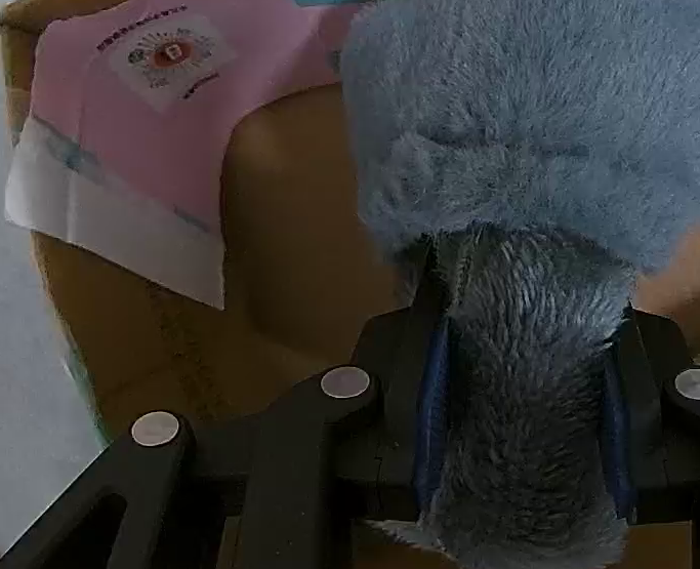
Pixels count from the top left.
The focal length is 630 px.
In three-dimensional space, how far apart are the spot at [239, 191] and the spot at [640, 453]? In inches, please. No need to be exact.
About 7in.
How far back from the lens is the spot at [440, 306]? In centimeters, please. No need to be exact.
The spot at [440, 306] sits about 10cm away.
